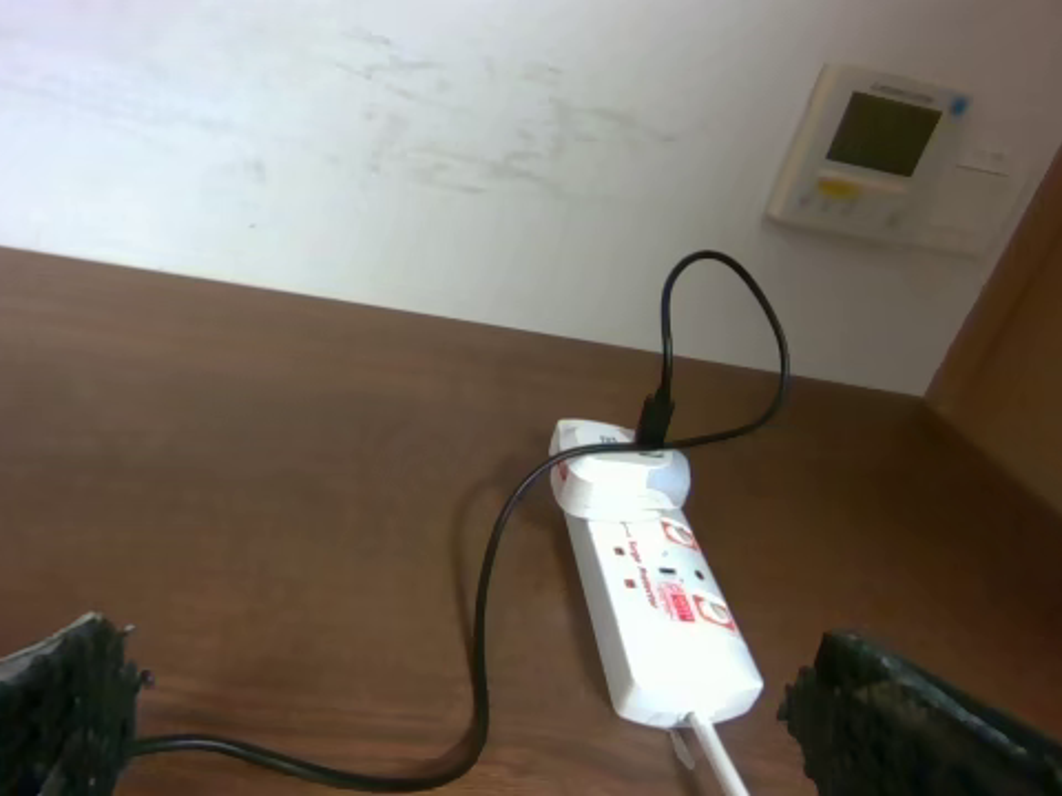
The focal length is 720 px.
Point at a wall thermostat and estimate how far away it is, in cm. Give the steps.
Pixel: (872, 151)
Edge pixels: (850, 232), (889, 75)
Apparent span = sqrt((889 - 850)^2 + (232 - 75)^2) = 162 px
Actual span: about 12.6 cm
Distance from the camera = focal length * actual span / apparent span = 720 * 12.6 / 162 = 56.0 cm
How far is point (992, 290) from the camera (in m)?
0.662
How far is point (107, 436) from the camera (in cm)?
39.2
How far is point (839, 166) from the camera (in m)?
0.600
